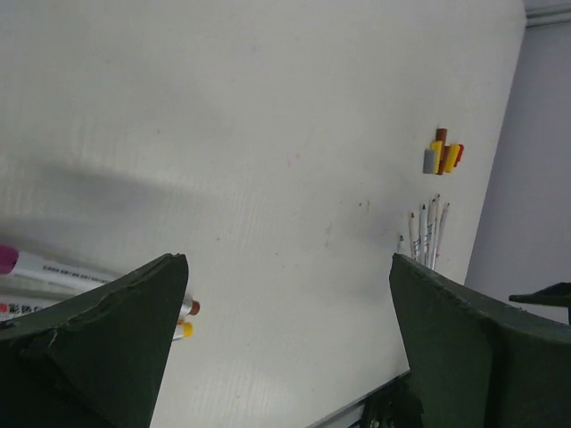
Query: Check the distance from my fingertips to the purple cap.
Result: about 4.3 inches
